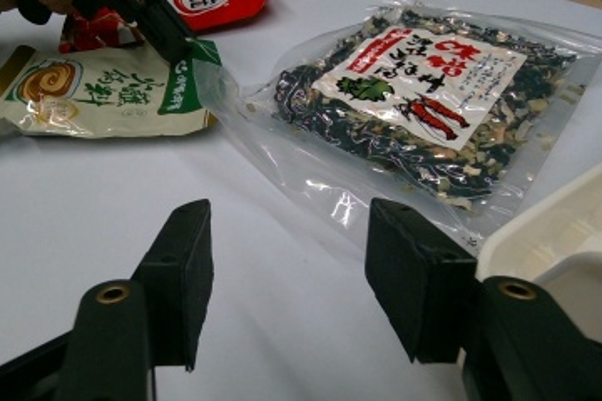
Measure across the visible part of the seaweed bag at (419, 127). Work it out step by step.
Actual span ≈ 20.7 cm
Opposite edges: (211, 109), (556, 139)
Span in the image = √((556 - 211)² + (139 - 109)²) = 346 px
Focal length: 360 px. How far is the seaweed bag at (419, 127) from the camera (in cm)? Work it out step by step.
Distance from the camera = focal length · actual span / span in the image = 360 · 20.7 / 346 = 21.5 cm
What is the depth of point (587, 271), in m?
0.156
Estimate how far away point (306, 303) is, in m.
0.161
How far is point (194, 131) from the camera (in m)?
0.240
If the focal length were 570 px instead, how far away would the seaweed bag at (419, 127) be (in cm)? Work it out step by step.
Distance from the camera = focal length · actual span / span in the image = 570 · 20.7 / 346 = 34.1 cm
